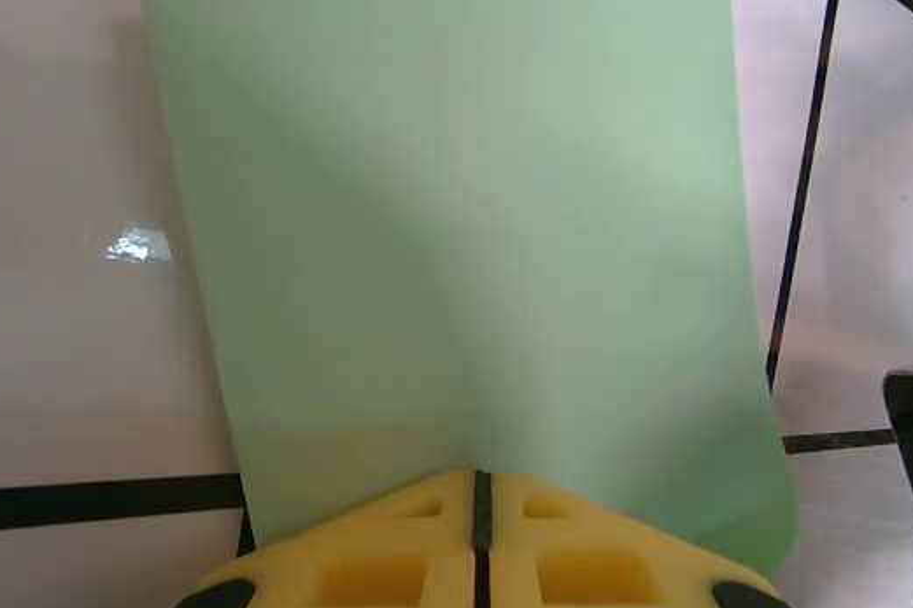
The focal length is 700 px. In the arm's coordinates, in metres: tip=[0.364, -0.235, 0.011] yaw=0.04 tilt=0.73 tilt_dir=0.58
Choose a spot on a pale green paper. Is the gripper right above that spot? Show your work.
Pale green paper: pixel (463, 188)
Going straight down, the gripper lands at: (474, 499)
Gap right in the image ≈ -0.003 m
Gap up in the image ≈ 0.042 m
Image right, in the arm's axes = (cos(yaw), sin(yaw)) = (cos(0.04), sin(0.04)) = (0.999, 0.040)
Image up, in the arm's axes = (-sin(yaw), cos(yaw)) = (-0.040, 0.999)
Move = gap right * image right + gap up * image up = -0.003 * (0.999, 0.040) + 0.042 * (-0.040, 0.999) = (-0.005, 0.042) m
New position = tip + move = (0.364, -0.235) + (-0.005, 0.042) = (0.359, -0.193) m
Length of the move = sqrt((-0.005)^2 + 0.042^2) = 0.042 m
Lined up (within 0.02 m)? 0.042 >= 0.02, so no
